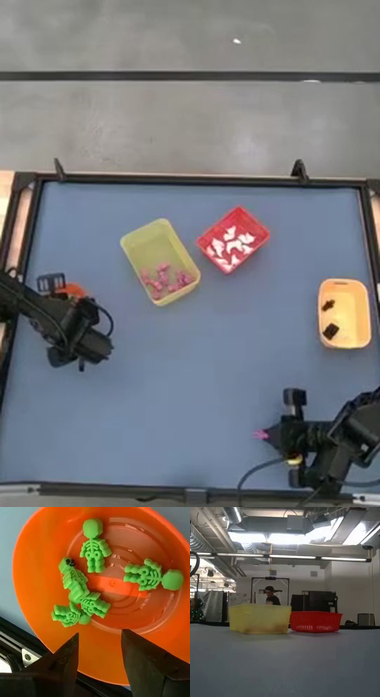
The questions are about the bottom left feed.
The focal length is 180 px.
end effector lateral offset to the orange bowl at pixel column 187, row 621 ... 5.3 cm to the right
